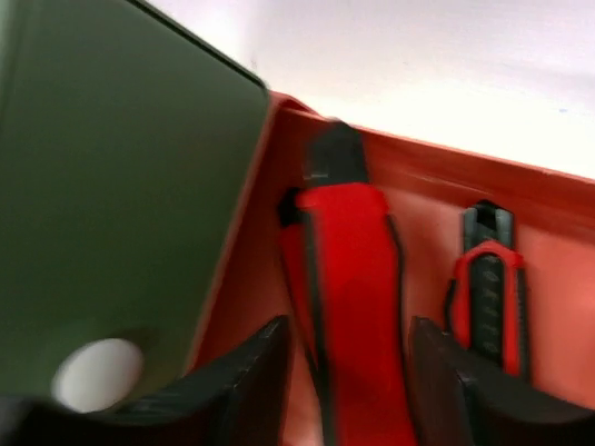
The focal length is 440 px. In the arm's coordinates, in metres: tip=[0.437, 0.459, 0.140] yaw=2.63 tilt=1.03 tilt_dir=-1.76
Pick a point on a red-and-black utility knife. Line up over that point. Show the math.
Red-and-black utility knife: at (354, 323)
Spot straight below the gripper: (349, 326)
Gap right in the picture: about 0.009 m
Gap up in the picture: about 0.002 m
Picture right, in the arm's axes = (cos(yaw), sin(yaw)) = (cos(2.63), sin(2.63)) = (-0.872, 0.490)
Picture up, in the arm's axes = (-sin(yaw), cos(yaw)) = (-0.490, -0.872)
Move = gap right * picture right + gap up * picture up = 0.009 * (-0.872, 0.490) + 0.002 * (-0.490, -0.872) = (-0.009, 0.003) m
Goal = tip + move = (0.437, 0.459) + (-0.009, 0.003) = (0.428, 0.462) m
Length of the move = sqrt((-0.009)^2 + 0.003^2) = 0.009 m
Already lined up (within 0.02 m)? 0.009 < 0.02, so yes
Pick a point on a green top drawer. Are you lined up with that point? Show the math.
Green top drawer: at (109, 166)
Spot straight below the gripper: (349, 326)
Gap right in the picture: about -0.041 m
Gap up in the picture: about 0.045 m
Picture right, in the arm's axes = (cos(yaw), sin(yaw)) = (cos(2.63), sin(2.63)) = (-0.872, 0.490)
Picture up, in the arm's axes = (-sin(yaw), cos(yaw)) = (-0.490, -0.872)
Move = gap right * picture right + gap up * picture up = -0.041 * (-0.872, 0.490) + 0.045 * (-0.490, -0.872) = (0.014, -0.059) m
Goal = tip + move = (0.437, 0.459) + (0.014, -0.059) = (0.451, 0.400) m
Length of the move = sqrt(0.014^2 + (-0.059)^2) = 0.061 m
Lined up (within 0.02 m)? 0.061 >= 0.02, so no
